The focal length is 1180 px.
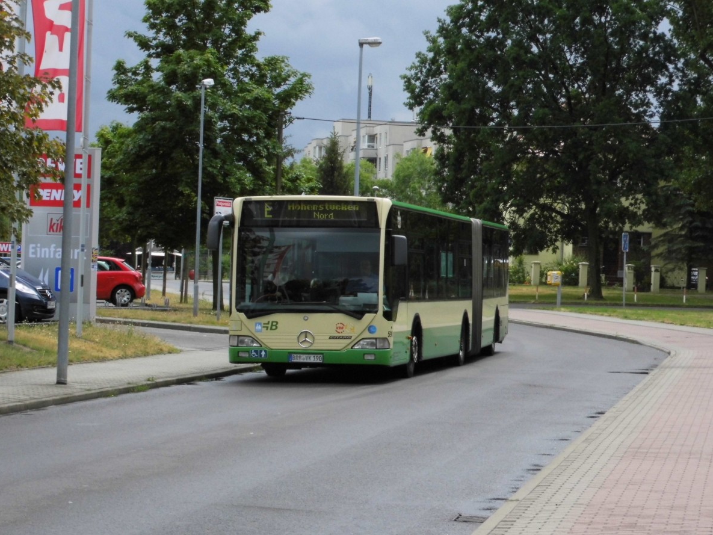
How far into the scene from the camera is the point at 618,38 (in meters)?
55.3

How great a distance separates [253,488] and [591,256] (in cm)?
5188

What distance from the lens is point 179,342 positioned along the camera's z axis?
26.3m

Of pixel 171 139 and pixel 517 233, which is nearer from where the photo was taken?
pixel 171 139

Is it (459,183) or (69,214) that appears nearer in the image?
(69,214)

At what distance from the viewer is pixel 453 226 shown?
22232 mm

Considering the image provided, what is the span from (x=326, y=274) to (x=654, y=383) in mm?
5304

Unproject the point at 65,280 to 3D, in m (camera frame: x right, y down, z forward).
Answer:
(-3.88, 0.17, 15.81)

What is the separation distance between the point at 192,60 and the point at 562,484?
106ft

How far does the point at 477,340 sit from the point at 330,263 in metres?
7.39

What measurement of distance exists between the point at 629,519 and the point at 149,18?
36.4 meters

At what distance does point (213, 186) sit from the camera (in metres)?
39.1

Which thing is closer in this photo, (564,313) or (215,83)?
(215,83)

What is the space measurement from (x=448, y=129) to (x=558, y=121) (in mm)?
7616

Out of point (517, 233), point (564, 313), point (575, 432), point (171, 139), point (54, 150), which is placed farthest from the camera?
point (517, 233)

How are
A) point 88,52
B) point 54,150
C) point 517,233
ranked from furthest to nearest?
point 517,233 → point 88,52 → point 54,150

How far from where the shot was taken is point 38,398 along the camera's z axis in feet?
46.6

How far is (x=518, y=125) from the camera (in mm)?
57084

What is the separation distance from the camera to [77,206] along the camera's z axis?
2429cm

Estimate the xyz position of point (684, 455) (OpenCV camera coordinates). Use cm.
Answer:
(280, 161, 1011)

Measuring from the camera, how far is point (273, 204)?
1788 centimetres

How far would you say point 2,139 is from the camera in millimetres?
14810

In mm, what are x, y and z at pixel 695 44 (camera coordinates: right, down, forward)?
(15904, -10452, 55511)
